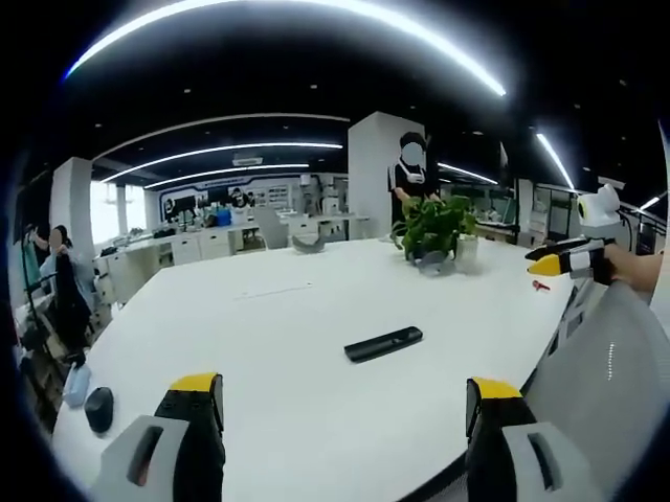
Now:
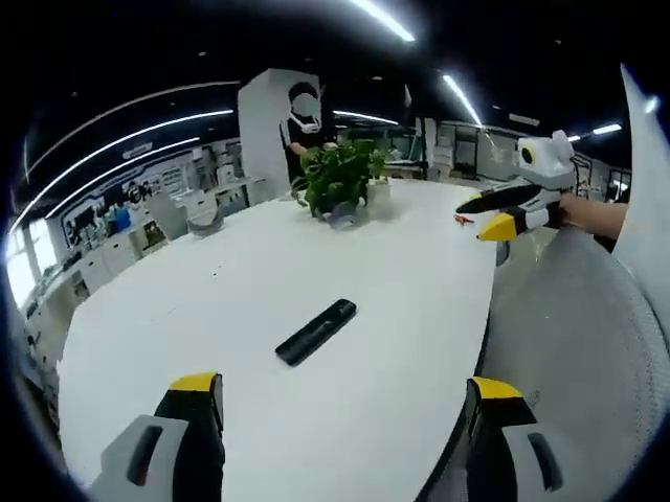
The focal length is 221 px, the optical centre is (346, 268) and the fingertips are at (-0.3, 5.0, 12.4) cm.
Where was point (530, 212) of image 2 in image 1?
[574, 254]
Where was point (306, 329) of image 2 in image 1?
[376, 339]
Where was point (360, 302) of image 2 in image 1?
[427, 332]
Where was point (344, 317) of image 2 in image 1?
[412, 340]
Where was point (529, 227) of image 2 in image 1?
[573, 269]
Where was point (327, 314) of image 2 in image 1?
[397, 334]
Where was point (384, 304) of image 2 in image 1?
[449, 338]
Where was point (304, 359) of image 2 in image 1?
[368, 359]
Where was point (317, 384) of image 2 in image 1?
[371, 382]
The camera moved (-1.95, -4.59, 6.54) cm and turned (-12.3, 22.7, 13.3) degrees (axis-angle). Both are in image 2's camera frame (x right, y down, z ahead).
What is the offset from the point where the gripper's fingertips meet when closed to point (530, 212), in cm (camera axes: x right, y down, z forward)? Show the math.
Same point in image 1: (574, 254)
Lens distortion: too large to triangulate
Estimated depth ≈ 19.0 cm
Right of the camera ≈ 22.1 cm
Down from the camera ≈ -6.8 cm
Offset = (right, down, depth) − fingertips = (22.1, -6.8, 19.0) − (-0.3, 5.0, 12.4) = (22.4, -11.8, 6.6) cm
If I closed now, would that point be between the fingertips? no
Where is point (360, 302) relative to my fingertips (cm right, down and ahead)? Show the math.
Same point in image 1: (427, 332)
Lens distortion: too large to triangulate
Estimated depth ≈ 39.0 cm
Right of the camera = (x − centre x) × depth ÷ focal length = (360 − 346) × 39.0 ÷ 221 = 2.5 cm
Down from the camera = (y − centre y) × depth ÷ focal length = (302 − 268) × 39.0 ÷ 221 = 6.0 cm
Offset = (right, down, depth) − fingertips = (2.5, 6.0, 39.0) − (-0.3, 5.0, 12.4) = (2.8, 1.0, 26.6) cm
If I closed now, would that point be between the fingertips? no
